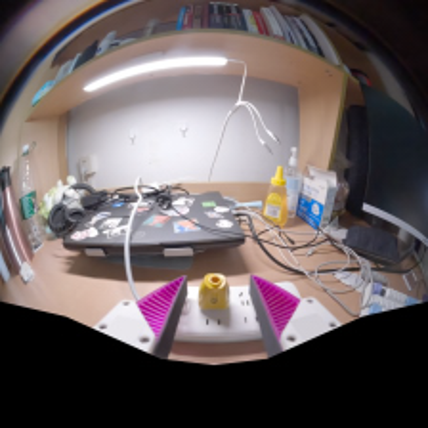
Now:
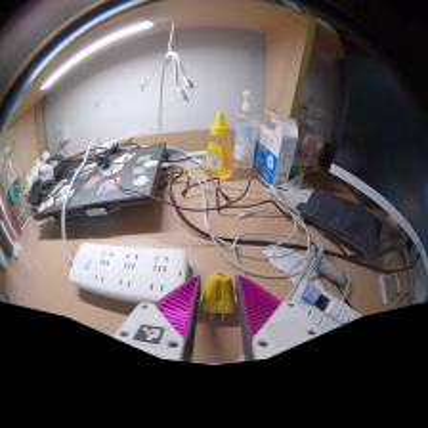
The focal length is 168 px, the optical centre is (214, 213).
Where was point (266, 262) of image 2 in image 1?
[339, 283]
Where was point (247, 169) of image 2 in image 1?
[291, 218]
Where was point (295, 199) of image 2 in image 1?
[337, 237]
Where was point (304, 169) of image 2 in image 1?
[336, 212]
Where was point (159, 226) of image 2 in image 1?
[245, 268]
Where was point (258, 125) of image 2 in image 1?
[302, 178]
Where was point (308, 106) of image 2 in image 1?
[337, 158]
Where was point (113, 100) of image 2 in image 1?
[152, 140]
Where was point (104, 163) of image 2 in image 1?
[166, 202]
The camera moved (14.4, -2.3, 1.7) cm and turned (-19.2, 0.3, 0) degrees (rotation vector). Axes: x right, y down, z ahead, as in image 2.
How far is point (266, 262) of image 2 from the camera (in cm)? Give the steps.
Match in image 1: (339, 283)
Lens distortion: too large to triangulate
Depth by eye ≈ 22.2 cm
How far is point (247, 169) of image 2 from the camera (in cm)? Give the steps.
Match in image 1: (291, 218)
Lens distortion: too large to triangulate
Depth by eye ≈ 42.5 cm
